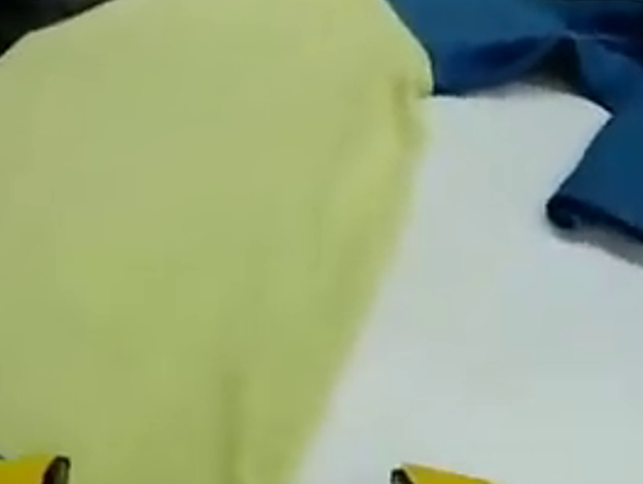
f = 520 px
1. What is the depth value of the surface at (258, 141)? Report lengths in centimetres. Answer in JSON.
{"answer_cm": 25.2}
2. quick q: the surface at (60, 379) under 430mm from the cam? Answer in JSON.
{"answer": true}
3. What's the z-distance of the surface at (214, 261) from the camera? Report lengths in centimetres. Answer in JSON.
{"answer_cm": 20.9}
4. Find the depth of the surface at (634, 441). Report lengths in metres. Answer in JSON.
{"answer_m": 0.146}
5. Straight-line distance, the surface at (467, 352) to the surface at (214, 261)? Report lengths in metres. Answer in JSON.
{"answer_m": 0.106}
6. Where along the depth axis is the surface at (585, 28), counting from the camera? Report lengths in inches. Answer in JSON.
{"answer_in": 11.4}
